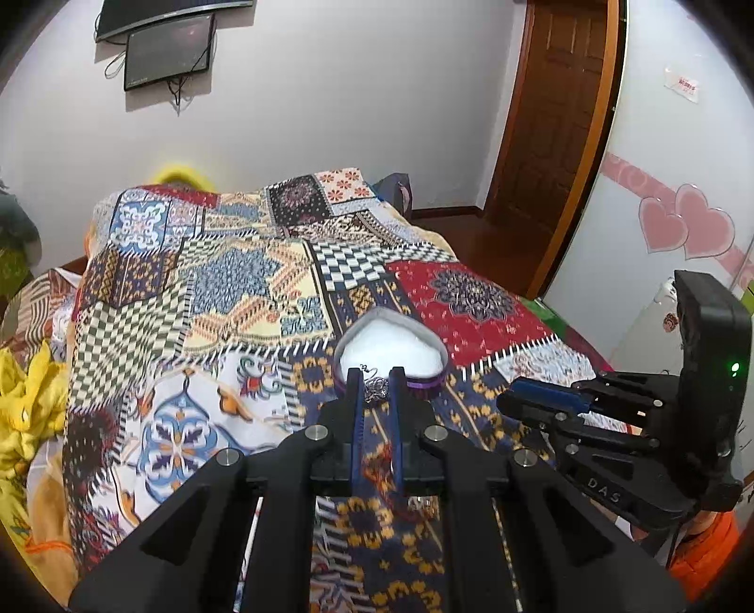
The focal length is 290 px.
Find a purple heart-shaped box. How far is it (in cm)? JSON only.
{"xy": [426, 379], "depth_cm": 22.4}
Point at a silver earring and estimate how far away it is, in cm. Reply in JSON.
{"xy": [375, 390], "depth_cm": 22.3}
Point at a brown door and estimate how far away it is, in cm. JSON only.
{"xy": [556, 118], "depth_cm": 128.4}
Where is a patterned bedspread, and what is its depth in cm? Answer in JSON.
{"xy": [226, 302], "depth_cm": 30.9}
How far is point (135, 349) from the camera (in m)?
0.26
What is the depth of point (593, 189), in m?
0.85
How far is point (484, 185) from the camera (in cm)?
203.8
